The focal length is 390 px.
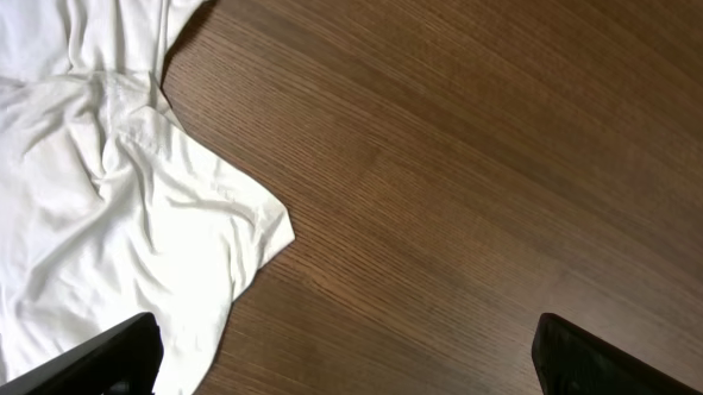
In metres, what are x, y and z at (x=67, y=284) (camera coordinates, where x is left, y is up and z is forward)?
(0.157, -0.048, 0.210)

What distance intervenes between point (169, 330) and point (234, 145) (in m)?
0.116

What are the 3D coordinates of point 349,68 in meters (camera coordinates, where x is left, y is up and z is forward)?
(0.002, 0.084, 0.251)

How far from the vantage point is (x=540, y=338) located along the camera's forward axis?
93 mm

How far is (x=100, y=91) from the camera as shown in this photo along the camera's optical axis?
204mm

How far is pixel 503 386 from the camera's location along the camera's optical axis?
0.904 feet

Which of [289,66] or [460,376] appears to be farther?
[460,376]

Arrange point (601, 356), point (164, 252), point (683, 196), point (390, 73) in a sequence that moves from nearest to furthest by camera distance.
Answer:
point (601, 356) → point (164, 252) → point (390, 73) → point (683, 196)

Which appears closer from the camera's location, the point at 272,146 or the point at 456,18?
the point at 272,146

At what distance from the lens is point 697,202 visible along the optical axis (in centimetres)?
30.8

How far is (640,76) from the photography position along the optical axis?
29.6cm

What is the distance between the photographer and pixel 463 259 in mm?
268

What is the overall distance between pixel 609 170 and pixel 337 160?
0.687 feet

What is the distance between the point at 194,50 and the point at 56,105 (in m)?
0.079

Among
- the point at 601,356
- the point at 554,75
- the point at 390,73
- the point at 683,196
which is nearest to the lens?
the point at 601,356

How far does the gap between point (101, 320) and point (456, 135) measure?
247mm

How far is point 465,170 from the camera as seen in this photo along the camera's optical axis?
26.7cm

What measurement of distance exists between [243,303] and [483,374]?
174 mm

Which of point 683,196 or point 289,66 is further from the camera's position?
point 683,196

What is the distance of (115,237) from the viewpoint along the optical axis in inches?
8.54

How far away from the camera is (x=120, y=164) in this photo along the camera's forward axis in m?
0.207

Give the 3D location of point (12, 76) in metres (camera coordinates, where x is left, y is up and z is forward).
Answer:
(0.177, 0.063, 0.199)

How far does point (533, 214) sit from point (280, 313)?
0.190 m
